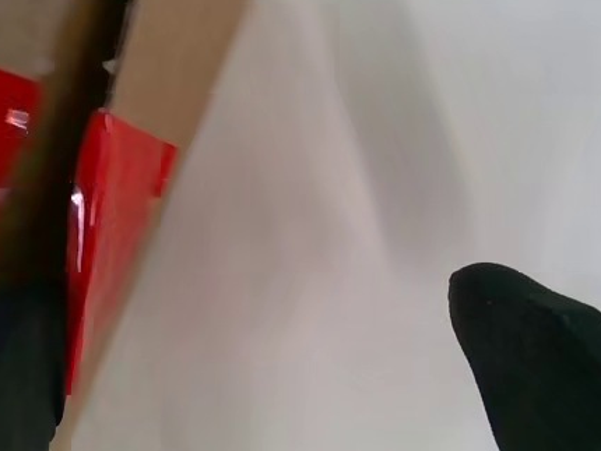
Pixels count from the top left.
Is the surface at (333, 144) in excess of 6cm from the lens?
Yes.
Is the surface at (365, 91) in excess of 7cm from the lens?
Yes.
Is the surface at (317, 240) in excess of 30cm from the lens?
No.
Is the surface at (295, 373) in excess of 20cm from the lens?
No.
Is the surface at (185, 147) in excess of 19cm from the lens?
No.
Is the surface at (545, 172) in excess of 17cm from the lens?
No.
